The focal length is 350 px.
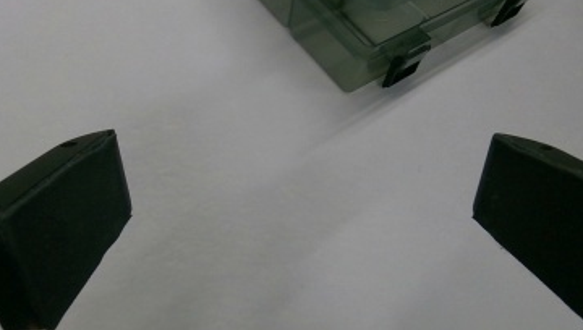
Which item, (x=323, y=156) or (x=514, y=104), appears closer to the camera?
(x=323, y=156)

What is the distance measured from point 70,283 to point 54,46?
197 mm

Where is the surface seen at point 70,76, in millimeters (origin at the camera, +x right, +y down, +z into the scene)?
(-128, -51, 200)

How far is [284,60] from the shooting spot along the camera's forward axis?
0.23 metres

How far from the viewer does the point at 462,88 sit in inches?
9.51

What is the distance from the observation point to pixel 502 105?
0.783 feet

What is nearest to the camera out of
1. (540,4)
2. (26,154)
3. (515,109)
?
(26,154)

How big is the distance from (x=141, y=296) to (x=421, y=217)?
5.73 inches

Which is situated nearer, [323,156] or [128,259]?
[128,259]

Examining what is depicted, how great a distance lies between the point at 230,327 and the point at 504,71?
0.25 metres

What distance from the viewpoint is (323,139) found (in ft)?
0.67

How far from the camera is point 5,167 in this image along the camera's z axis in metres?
0.17

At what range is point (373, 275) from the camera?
0.17 metres

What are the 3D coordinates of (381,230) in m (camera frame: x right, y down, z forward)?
(0.047, 0.034, 0.184)

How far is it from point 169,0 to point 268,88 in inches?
3.84

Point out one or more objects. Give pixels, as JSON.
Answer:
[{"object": "box", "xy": [376, 26]}]

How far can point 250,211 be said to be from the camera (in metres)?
0.18

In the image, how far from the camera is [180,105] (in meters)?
0.20
